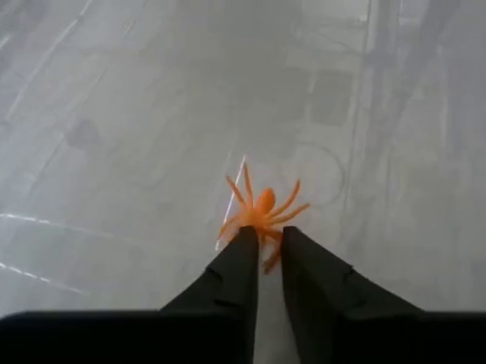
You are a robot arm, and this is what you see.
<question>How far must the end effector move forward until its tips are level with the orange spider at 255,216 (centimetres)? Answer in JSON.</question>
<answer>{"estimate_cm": 0.5}</answer>
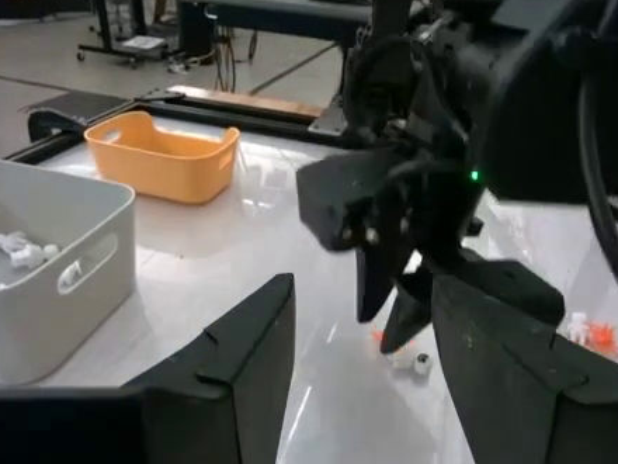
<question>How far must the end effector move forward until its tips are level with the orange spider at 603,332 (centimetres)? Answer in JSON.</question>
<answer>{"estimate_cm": 19.3}</answer>
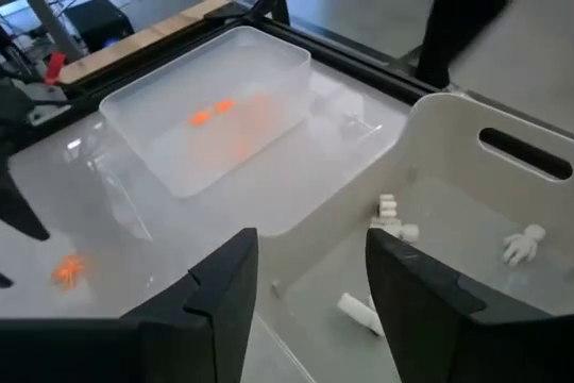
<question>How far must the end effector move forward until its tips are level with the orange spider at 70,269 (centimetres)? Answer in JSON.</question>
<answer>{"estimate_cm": 15.6}</answer>
